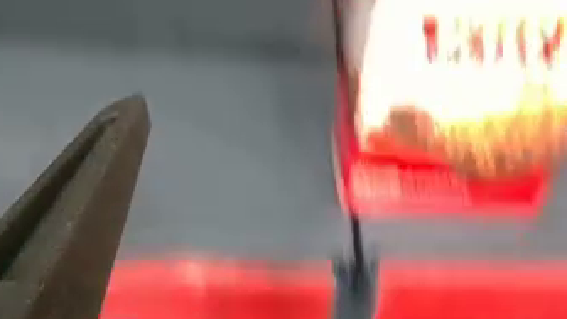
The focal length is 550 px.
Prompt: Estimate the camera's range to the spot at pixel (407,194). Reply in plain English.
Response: That's 26.0 centimeters.

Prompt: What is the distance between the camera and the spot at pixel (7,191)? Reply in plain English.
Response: Close to 27.2 centimeters.

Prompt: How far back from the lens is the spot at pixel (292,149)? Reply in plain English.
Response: 29.7 centimeters from the camera.

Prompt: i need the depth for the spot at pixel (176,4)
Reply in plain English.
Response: Looks like 38.1 centimeters.

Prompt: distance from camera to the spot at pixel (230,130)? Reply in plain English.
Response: Its depth is about 30.5 centimeters.

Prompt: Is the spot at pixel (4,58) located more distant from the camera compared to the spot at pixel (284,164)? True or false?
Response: true

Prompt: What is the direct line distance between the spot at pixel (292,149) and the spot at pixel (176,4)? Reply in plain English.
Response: I'd say 15.4 centimeters.

